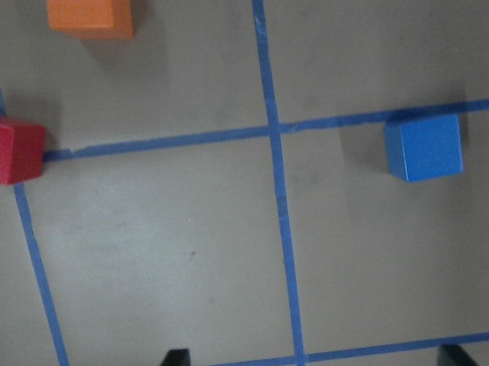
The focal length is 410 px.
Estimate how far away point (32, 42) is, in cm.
35.1
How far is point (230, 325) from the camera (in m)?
0.422
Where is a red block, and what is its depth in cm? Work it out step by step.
Position in the image: (22, 138)
Endpoints: (22, 121), (22, 180)
Size in pixels = 180 - 121 = 59 px
True size ≈ 5.1 cm
Distance = focal length × true size / size in pixels = 410 × 5.1 / 59 = 35.4 cm
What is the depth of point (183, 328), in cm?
42.1
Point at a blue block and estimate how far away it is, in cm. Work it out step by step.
Position in the image: (423, 150)
Endpoints: (387, 153), (460, 144)
Size in pixels = √((460 - 387)² + (153 - 144)²) = 74 px
True size ≈ 6.2 cm
Distance = focal length × true size / size in pixels = 410 × 6.2 / 74 = 34.4 cm
